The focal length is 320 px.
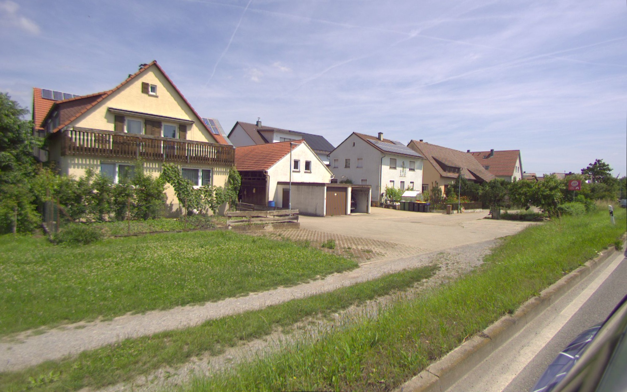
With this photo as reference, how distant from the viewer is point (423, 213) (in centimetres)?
3298

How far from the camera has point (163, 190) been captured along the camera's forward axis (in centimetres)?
1898

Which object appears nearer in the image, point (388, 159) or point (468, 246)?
point (468, 246)

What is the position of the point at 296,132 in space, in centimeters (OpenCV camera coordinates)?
(-183, -810, 4592)

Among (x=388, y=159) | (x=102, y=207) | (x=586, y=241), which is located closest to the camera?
(x=586, y=241)

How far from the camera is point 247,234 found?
1376 centimetres

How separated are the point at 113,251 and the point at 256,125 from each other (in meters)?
40.2

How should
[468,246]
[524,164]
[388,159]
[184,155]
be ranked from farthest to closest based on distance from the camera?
[524,164] → [388,159] → [184,155] → [468,246]

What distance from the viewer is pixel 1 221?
11.1 meters

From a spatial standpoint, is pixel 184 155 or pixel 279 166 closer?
pixel 184 155

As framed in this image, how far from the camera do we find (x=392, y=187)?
4027 centimetres

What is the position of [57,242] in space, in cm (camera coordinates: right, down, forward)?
(-760, 146, 981)

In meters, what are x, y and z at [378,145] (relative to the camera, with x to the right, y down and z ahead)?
(8.64, -5.66, 40.55)

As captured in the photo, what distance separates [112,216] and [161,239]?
683 centimetres

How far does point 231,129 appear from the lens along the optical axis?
152 feet

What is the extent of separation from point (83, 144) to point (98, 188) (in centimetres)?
247

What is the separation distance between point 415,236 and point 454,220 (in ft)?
42.1

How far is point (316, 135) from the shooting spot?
54762mm

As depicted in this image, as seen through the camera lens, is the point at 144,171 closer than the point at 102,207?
No

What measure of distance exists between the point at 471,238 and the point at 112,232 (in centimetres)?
1429

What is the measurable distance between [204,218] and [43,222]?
6726mm

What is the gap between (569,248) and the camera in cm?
770

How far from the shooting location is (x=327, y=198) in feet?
83.0
